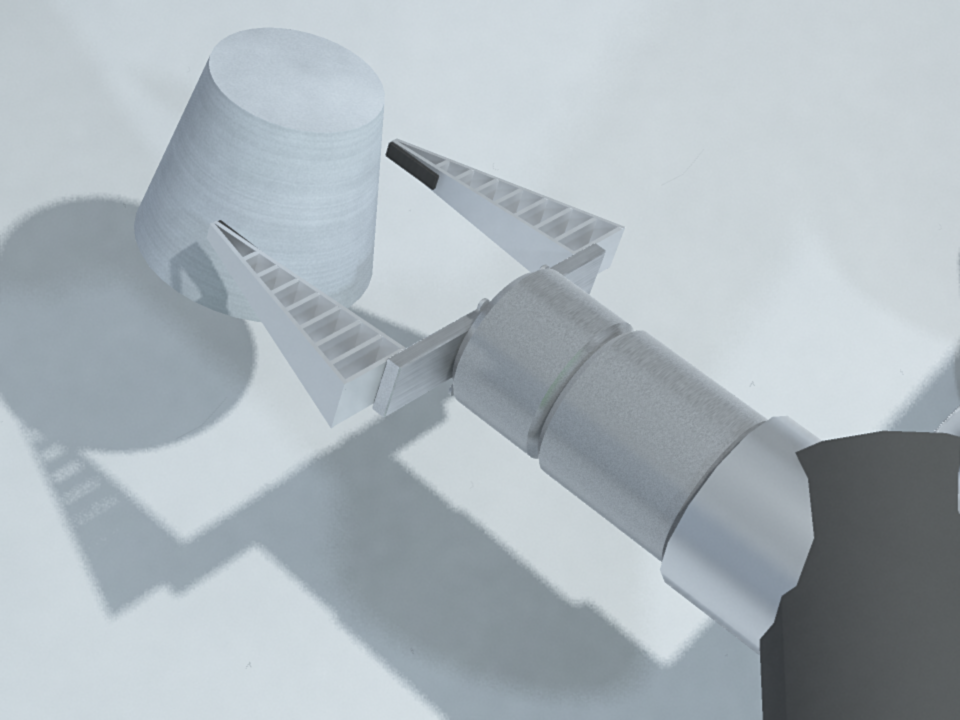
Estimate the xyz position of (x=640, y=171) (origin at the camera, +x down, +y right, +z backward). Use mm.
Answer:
(-86, 73, -1038)

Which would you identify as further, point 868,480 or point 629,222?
point 629,222

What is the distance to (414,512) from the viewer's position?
954 mm

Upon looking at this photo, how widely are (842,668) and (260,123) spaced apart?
0.894 ft

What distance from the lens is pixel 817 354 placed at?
0.996m

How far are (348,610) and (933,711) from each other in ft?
1.049

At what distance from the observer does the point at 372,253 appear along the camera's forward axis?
2.794 ft

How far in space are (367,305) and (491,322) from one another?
24.2 cm

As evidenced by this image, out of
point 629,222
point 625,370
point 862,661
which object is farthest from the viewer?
point 629,222

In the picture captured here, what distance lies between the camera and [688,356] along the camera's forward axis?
99.3 cm

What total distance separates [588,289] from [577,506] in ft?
0.490

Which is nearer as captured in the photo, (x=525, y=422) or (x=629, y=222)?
(x=525, y=422)

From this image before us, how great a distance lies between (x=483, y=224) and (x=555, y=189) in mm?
192

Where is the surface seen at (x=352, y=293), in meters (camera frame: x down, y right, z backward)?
(-0.024, -0.047, -0.841)

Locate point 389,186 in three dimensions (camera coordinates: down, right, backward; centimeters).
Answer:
(-7.8, -4.1, -103.0)

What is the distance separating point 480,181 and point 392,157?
34mm

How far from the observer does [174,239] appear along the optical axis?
819 mm

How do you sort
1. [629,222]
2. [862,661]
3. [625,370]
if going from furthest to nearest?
[629,222] → [625,370] → [862,661]

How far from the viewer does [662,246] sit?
3.345ft

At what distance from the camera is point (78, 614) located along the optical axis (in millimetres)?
928

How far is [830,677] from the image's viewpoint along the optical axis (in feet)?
2.254

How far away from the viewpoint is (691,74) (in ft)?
3.494
